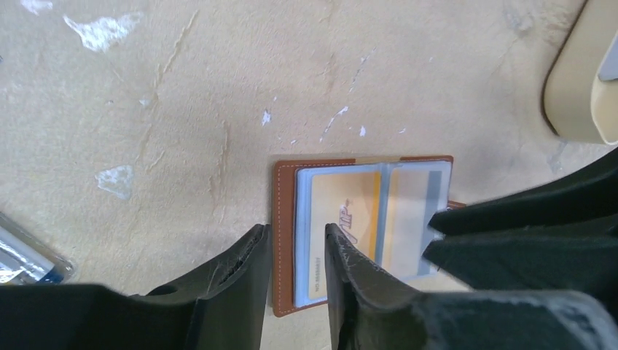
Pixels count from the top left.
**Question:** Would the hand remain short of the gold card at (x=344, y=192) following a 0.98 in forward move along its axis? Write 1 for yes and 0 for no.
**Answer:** 1

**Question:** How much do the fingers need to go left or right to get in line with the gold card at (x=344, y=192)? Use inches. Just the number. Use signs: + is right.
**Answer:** 1.1

